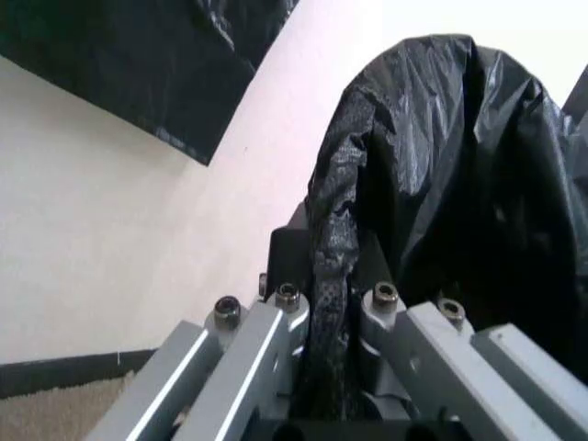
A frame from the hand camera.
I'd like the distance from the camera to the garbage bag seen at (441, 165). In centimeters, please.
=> Its depth is about 14 cm.
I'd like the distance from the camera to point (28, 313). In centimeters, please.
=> Its depth is about 41 cm.
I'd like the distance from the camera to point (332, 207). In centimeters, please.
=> Its depth is about 10 cm.
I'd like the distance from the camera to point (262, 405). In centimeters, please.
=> Its depth is about 7 cm.
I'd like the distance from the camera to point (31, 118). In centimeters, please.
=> Its depth is about 29 cm.
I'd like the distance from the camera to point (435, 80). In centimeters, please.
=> Its depth is about 13 cm.
